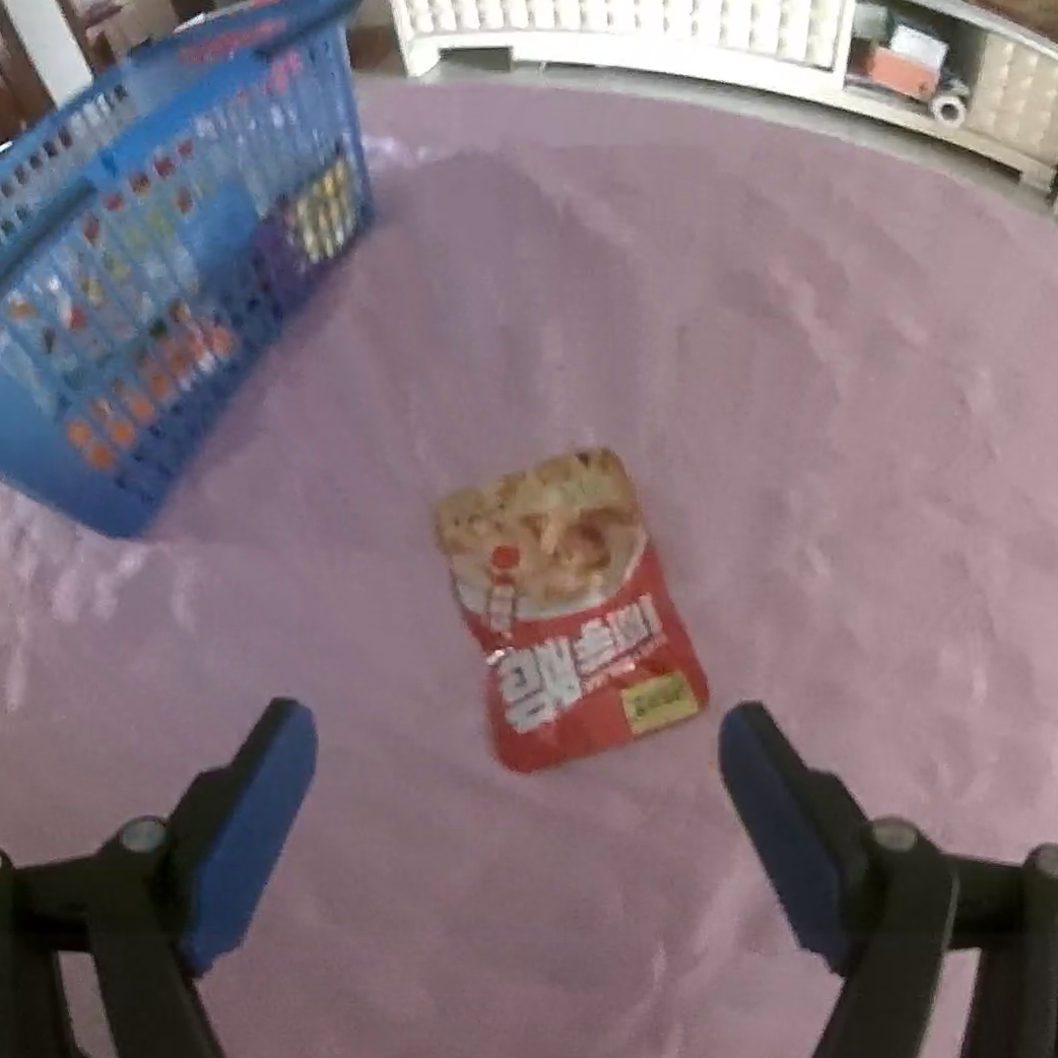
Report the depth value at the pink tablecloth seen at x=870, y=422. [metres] 0.197 m
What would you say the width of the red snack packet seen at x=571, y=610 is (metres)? 0.058 m
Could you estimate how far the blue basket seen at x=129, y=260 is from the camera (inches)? 6.1 in
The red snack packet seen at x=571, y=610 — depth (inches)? 7.0 in
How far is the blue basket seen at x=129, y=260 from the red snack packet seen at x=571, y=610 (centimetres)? 17.8 cm
